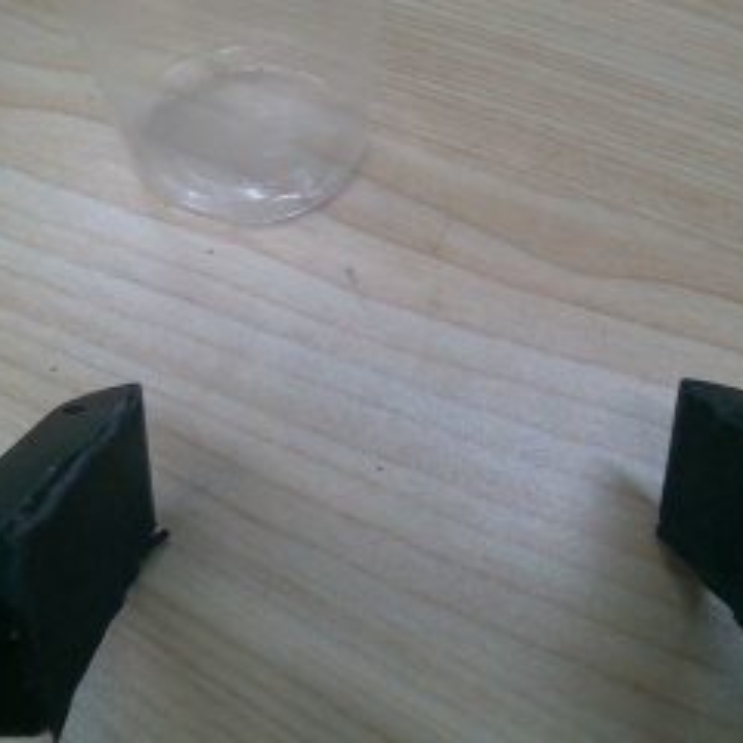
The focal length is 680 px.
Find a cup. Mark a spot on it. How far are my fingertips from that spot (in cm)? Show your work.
Where the fingertips would meet: at (402, 410), depth ≈ 11.2 cm
Cup: at (233, 78), depth ≈ 11.6 cm
Ahead = object depth − fingertip depth = 11.6 − 11.2 = 0.4 cm
Right of the fingertips ≈ -2.9 cm
Down from the fingertips ≈ -5.7 cm
Straight-line distance = √(ahead² + right² + down²) = √(0.4² + (-2.9)² + (-5.7)²) = 6.4 cm
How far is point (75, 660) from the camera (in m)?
0.065
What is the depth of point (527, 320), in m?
0.119
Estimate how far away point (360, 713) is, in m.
0.089
